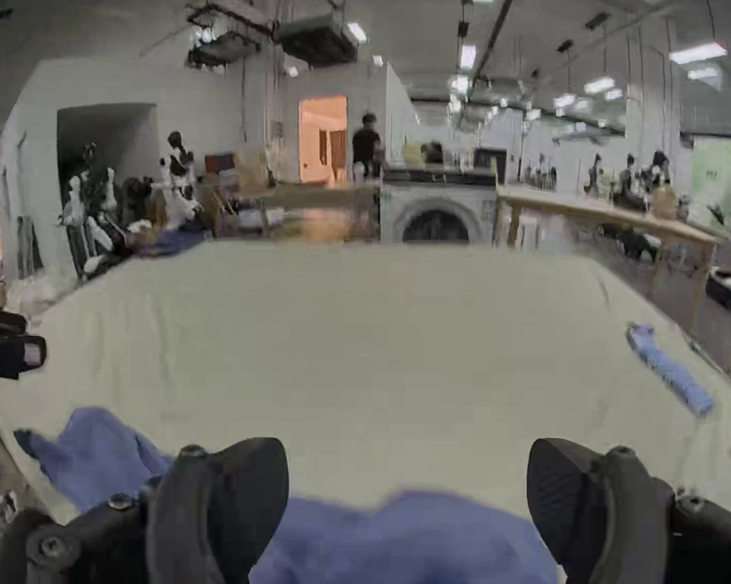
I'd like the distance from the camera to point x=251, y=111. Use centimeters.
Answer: ~518 cm
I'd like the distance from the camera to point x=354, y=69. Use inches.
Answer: ~201 in
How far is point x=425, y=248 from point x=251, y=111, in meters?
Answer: ~6.09 m
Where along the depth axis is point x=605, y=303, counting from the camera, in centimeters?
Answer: ~59 cm
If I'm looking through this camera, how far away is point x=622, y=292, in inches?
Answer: ~25 in
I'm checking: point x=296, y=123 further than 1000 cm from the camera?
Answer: No
